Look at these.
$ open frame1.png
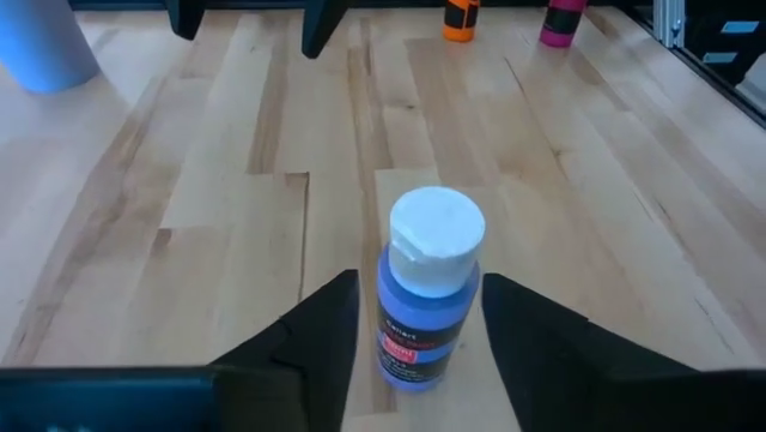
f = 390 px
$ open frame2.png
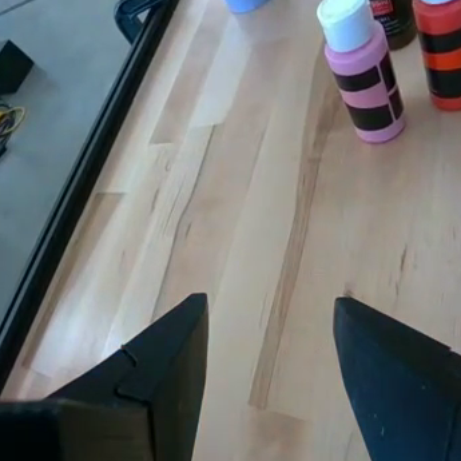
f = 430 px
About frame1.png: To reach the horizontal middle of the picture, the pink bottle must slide left.
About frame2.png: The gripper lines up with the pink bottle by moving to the right.
